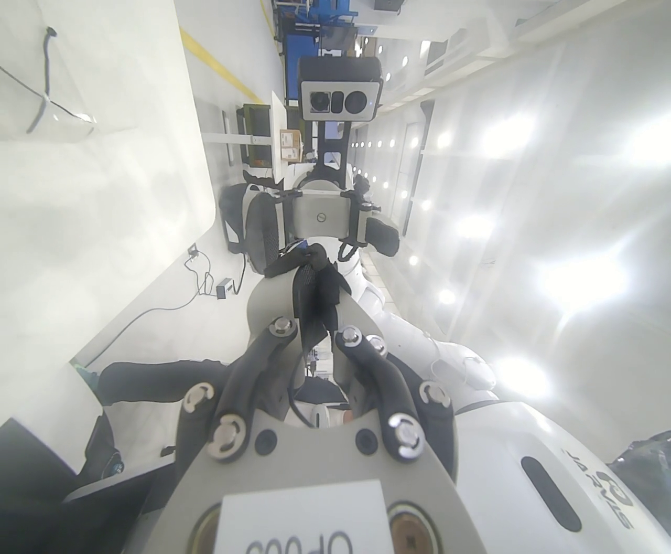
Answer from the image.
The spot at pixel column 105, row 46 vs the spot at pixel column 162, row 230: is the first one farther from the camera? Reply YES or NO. NO
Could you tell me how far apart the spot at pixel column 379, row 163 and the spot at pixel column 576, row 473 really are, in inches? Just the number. 291.0
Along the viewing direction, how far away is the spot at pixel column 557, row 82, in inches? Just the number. 131.2
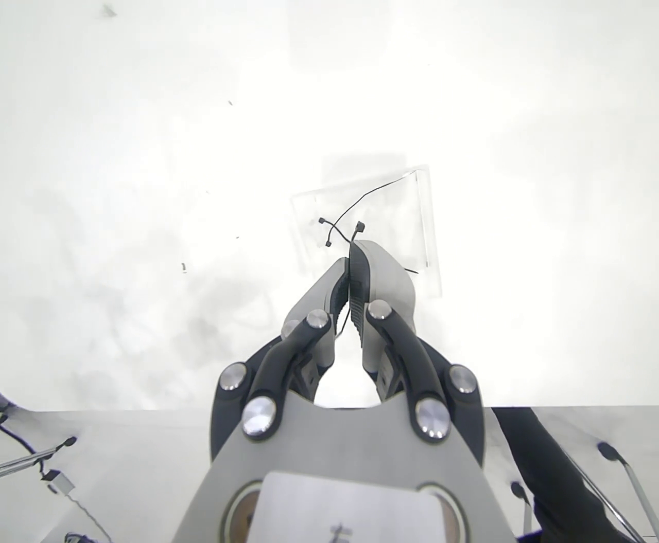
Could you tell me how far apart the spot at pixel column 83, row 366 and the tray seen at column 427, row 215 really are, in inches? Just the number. 20.1
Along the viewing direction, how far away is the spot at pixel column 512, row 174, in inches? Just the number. 6.5
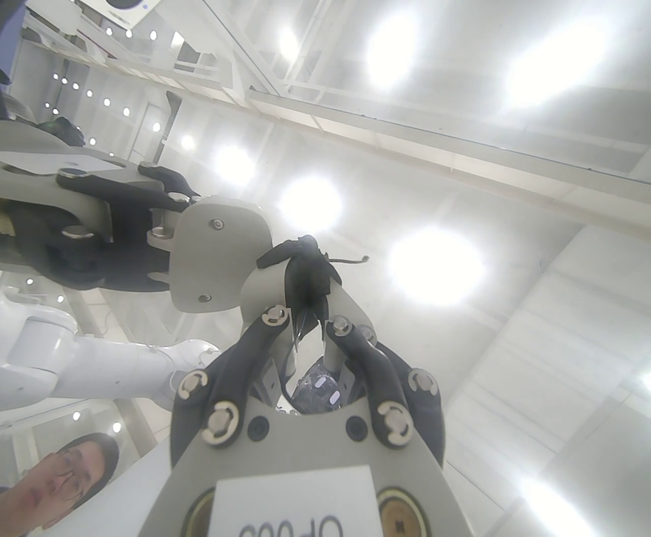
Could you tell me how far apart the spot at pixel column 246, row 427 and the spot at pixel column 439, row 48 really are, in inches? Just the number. 229.7
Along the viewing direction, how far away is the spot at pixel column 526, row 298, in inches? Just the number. 175.7
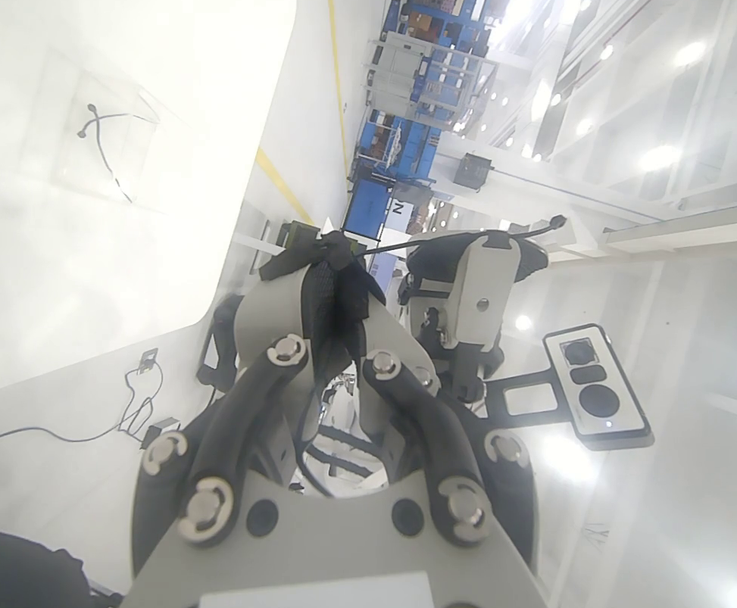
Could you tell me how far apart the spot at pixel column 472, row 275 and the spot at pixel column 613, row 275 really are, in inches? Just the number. 227.9
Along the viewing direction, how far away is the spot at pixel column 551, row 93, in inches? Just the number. 216.5
